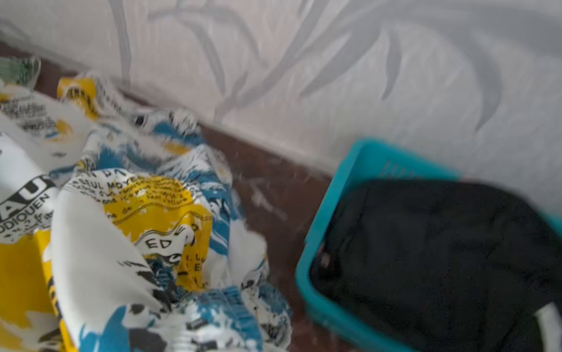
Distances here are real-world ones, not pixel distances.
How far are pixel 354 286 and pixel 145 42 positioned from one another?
50.4 cm

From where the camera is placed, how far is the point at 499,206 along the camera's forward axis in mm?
501

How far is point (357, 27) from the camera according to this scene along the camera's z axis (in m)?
0.509

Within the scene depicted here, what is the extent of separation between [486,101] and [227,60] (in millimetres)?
358

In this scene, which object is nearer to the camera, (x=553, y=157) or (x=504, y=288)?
(x=504, y=288)

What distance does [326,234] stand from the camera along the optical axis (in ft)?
1.410

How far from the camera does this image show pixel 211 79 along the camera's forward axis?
24.14 inches

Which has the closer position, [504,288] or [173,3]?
[504,288]

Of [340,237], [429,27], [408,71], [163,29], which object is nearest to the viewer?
[340,237]

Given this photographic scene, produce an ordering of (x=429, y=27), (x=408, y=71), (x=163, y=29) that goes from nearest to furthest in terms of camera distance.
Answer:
1. (x=429, y=27)
2. (x=408, y=71)
3. (x=163, y=29)

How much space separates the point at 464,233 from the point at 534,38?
0.209 meters

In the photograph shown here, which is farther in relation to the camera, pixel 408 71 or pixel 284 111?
pixel 284 111

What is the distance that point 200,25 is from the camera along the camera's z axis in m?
0.557

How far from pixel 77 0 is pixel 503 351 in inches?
29.89

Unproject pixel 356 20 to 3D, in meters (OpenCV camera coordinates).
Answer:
(0.087, -0.182, 0.503)

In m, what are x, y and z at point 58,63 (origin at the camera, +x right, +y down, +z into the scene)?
(-0.447, -0.216, 0.639)

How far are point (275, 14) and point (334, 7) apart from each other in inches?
3.09

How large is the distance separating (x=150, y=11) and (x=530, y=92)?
526 mm

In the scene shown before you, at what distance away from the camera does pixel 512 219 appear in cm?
49.4

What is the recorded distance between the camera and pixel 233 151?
60.6 centimetres

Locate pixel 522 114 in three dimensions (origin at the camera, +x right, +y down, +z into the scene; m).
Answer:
(0.289, -0.066, 0.531)

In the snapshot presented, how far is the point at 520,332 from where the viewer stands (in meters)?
0.409

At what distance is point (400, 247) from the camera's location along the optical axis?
1.433 ft
